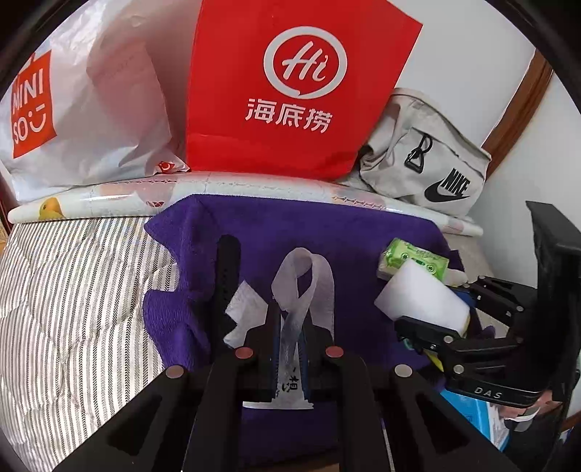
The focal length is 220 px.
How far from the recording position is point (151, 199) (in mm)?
175

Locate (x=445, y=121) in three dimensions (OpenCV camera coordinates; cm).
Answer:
(24.6, -20.2, 23.7)

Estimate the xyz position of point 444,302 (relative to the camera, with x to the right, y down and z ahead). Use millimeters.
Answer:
(127, 42, 144)

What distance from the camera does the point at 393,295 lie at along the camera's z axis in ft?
0.56

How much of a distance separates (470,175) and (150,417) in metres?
0.50

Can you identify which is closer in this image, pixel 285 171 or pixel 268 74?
pixel 268 74

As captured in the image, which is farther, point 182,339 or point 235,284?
point 235,284

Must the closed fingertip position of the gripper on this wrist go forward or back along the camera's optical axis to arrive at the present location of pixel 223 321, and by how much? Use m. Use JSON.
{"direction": "forward", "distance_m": 0.025}

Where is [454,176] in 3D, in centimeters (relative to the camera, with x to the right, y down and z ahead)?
(28.6, -12.8, 28.5)

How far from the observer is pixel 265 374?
70 mm

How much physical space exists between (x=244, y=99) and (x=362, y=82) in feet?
0.42

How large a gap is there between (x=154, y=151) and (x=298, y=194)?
169mm

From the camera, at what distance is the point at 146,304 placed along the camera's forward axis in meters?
0.12

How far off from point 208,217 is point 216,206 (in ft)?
0.04

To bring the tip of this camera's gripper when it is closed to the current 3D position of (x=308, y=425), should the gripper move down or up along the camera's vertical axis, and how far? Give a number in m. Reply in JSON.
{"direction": "down", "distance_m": 0.093}

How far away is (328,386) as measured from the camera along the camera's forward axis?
0.218 feet

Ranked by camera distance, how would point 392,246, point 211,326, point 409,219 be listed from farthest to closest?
point 409,219 → point 392,246 → point 211,326

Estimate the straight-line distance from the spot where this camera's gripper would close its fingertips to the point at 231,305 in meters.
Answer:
0.04

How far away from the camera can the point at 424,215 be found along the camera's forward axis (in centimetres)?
29.3

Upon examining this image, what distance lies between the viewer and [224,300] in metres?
0.17

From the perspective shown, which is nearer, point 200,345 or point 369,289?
point 200,345

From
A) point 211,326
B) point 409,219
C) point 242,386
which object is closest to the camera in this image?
point 242,386

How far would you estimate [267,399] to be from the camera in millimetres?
66

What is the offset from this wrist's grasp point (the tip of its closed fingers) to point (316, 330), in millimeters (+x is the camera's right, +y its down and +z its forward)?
(13, 0, -37)

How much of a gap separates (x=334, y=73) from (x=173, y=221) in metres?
0.21

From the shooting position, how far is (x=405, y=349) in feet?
0.61

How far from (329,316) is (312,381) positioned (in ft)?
0.32
